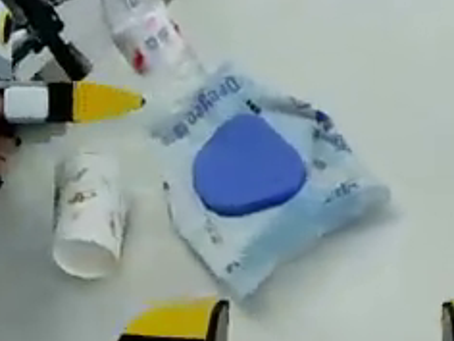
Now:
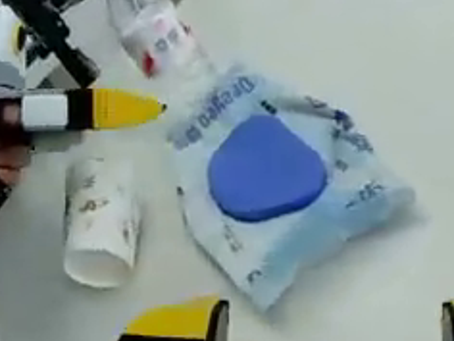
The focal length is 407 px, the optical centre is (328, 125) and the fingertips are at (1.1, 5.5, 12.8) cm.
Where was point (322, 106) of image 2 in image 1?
[305, 107]
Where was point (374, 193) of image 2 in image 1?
[348, 191]
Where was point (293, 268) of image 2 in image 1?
[271, 261]
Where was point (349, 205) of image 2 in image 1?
[325, 201]
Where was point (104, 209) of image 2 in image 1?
[92, 201]
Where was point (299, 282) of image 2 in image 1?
[277, 275]
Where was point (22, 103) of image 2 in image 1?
[4, 94]
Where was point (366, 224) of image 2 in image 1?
[341, 219]
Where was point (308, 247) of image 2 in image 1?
[287, 241]
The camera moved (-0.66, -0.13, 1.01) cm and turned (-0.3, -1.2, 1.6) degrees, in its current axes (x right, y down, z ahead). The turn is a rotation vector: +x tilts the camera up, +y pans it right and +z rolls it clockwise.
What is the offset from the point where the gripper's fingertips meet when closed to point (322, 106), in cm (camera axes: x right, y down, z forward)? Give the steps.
Same point in image 1: (305, 107)
Lens distortion: small
Corrected for the turn = (305, 107) rotated by (0.3, 1.2, -1.6) degrees = (313, 105)
Shift in x = 313 - 322 = -9 px, too small to triangulate
Estimated depth ~ 29.6 cm
Right of the camera = (x - centre x) * depth / focal length = (322 - 328) * 29.6 / 407 = -0.4 cm
Down from the camera = (y - centre y) * depth / focal length = (106 - 125) * 29.6 / 407 = -1.4 cm
From the fingertips = (right, down, depth) - fingertips = (-0.4, -1.4, 29.6) - (1.1, 5.5, 12.8) = (-1.5, -6.9, 16.8) cm
If I closed now, would that point be between the fingertips? no
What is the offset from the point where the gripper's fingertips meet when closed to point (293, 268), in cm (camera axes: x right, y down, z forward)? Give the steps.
Same point in image 1: (271, 261)
Lens distortion: too large to triangulate
Estimated depth ~ 19.1 cm
Right of the camera ~ -1.7 cm
Down from the camera ~ 7.0 cm
From the fingertips = (right, down, depth) - fingertips = (-1.7, 7.0, 19.1) - (1.1, 5.5, 12.8) = (-2.8, 1.5, 6.3) cm
If I closed now, would that point be between the fingertips? no
